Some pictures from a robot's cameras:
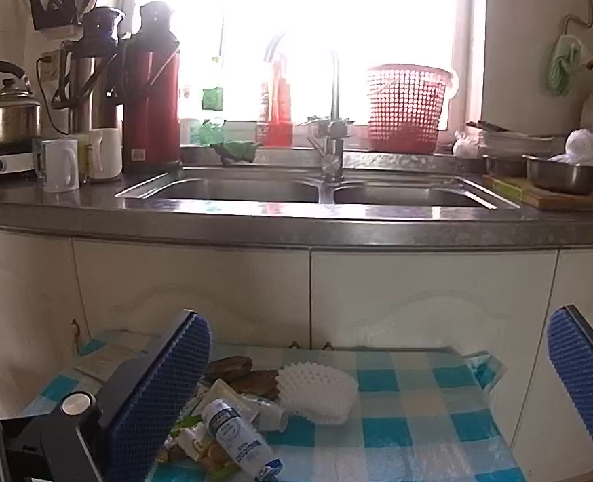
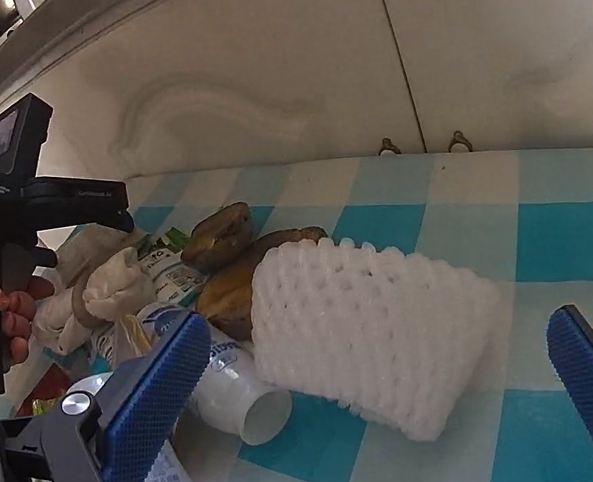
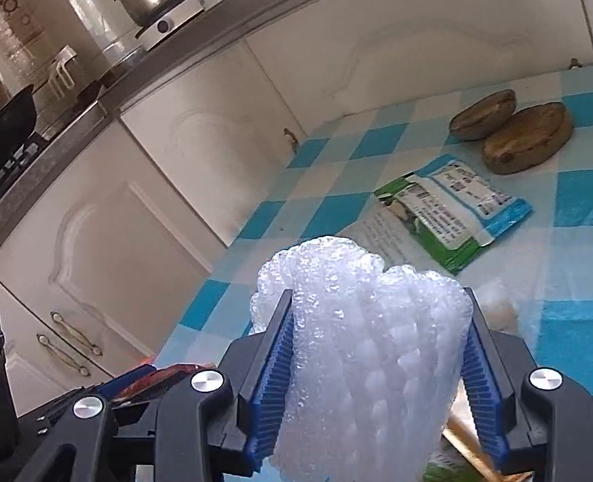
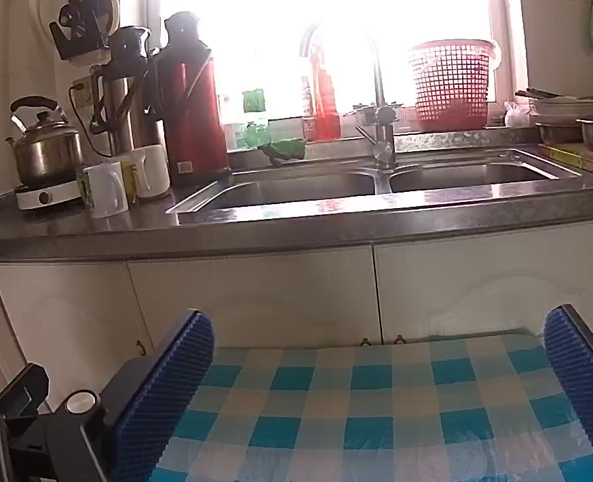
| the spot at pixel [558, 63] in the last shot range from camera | 875 mm |
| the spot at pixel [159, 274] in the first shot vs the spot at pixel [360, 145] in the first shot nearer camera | the spot at pixel [159, 274] in the first shot |
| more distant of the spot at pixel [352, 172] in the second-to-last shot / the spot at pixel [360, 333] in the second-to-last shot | the spot at pixel [352, 172] in the second-to-last shot |
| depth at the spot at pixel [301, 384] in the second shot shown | 156 mm |
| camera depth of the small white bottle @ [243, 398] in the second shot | 163 mm |
